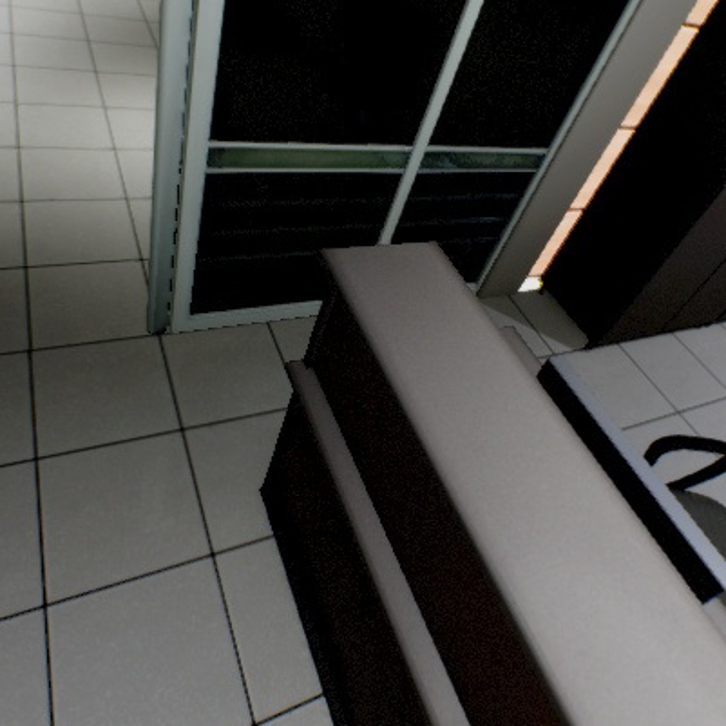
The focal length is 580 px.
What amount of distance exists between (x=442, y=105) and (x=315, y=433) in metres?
1.45

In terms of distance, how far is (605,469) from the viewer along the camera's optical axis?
122cm

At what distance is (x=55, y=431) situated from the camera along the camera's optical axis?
2170 mm

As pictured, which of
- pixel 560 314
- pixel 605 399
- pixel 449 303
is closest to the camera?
pixel 449 303

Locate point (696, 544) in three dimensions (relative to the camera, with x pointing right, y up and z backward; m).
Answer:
(0.60, -0.31, -1.10)

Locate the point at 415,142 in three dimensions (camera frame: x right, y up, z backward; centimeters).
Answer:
(22, 92, -228)

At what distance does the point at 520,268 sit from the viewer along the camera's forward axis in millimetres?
3285

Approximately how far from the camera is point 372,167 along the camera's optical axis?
7.56 feet

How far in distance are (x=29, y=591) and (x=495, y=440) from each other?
1.54 meters

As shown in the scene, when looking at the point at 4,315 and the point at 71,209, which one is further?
the point at 71,209

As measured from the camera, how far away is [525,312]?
339 cm

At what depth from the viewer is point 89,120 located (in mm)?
3443

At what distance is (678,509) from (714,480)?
7.01 ft

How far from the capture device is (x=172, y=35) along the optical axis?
62.4 inches

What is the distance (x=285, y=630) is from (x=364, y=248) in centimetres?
129

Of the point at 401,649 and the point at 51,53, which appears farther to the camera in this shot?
the point at 51,53

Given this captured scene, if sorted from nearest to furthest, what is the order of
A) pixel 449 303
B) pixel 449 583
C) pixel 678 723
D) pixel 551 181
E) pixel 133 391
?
pixel 678 723 < pixel 449 583 < pixel 449 303 < pixel 133 391 < pixel 551 181

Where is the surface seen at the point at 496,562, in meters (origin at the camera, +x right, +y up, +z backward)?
(0.21, -0.30, -0.97)

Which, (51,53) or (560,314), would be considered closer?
(560,314)

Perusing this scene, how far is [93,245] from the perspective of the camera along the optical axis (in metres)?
2.79

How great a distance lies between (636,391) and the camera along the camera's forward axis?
3.21m

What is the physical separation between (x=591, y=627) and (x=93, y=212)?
9.54 ft

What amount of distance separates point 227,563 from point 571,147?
229 centimetres
